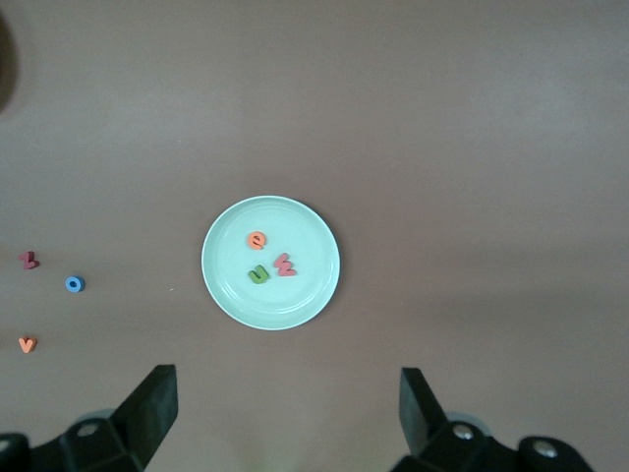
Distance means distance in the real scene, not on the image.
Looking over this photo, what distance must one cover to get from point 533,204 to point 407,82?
0.805 ft

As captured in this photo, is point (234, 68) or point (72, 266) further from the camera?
point (72, 266)

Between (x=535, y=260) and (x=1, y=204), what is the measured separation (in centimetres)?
80.4

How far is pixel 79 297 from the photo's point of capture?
1.966ft

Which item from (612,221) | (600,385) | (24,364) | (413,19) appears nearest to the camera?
(413,19)

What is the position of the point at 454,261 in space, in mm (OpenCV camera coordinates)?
(201, 34, 554)

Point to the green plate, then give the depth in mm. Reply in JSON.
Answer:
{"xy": [226, 285], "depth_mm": 571}

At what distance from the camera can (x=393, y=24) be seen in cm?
49.9

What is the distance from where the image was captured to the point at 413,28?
0.499 meters

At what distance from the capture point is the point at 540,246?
0.543m

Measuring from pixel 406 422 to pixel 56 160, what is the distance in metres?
0.622

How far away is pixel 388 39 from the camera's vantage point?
503 millimetres

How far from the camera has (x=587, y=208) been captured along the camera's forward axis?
0.529 meters

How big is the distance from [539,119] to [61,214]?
2.313 ft

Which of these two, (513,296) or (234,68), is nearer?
(234,68)

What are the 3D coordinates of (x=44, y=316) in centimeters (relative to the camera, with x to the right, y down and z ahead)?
(-44.0, 12.7, 60.9)

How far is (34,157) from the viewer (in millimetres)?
561

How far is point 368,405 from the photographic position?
605 millimetres
